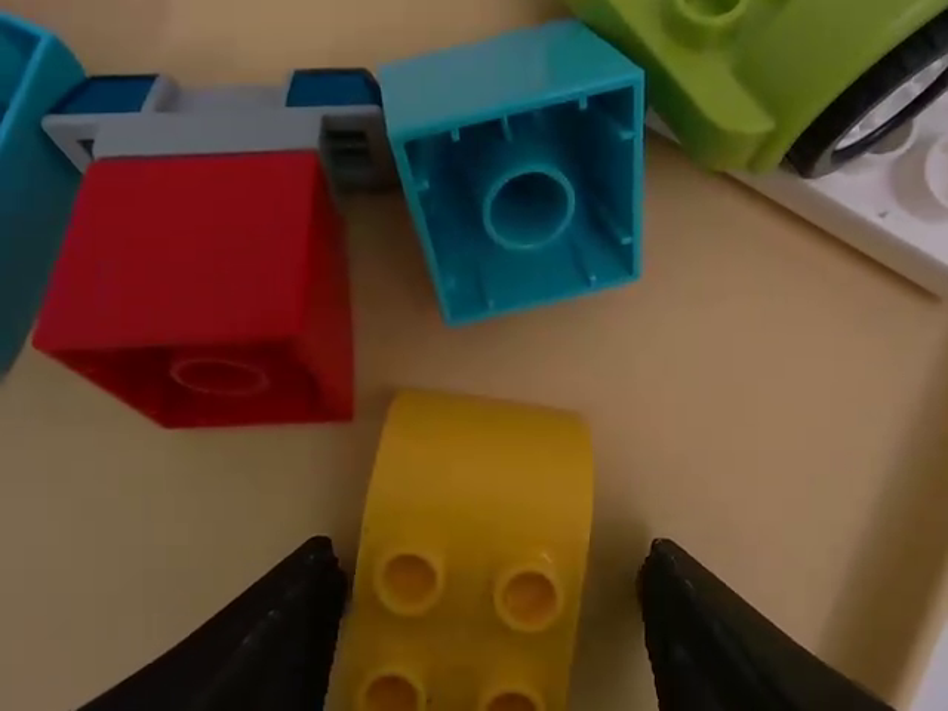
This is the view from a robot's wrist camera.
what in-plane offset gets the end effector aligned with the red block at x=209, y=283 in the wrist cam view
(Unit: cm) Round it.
left by 3 cm, then up by 5 cm
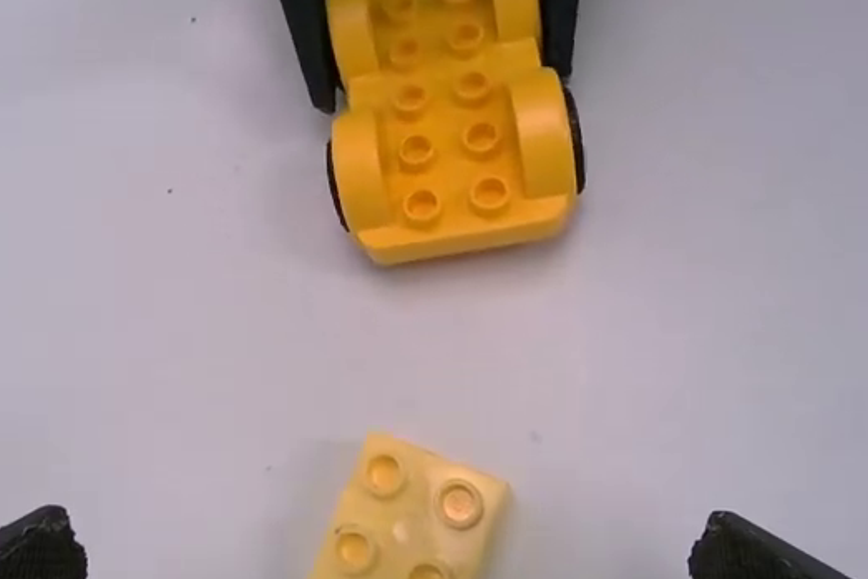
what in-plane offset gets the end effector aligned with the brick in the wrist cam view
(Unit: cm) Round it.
right by 0 cm, then down by 3 cm
